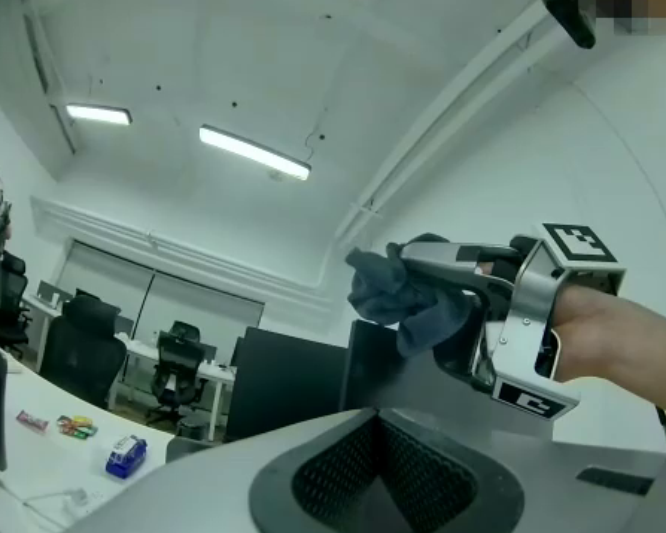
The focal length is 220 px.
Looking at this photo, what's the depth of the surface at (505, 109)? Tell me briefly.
Approximately 50.3 inches.
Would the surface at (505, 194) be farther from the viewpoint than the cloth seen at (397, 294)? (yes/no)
Yes
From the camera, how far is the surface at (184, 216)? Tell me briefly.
Maybe 120.7 inches.
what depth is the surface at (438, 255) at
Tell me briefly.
I'd say 7.1 inches.
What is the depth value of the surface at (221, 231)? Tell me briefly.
124.8 inches, roughly.
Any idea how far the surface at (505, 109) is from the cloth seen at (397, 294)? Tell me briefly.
I get 81.7 inches.
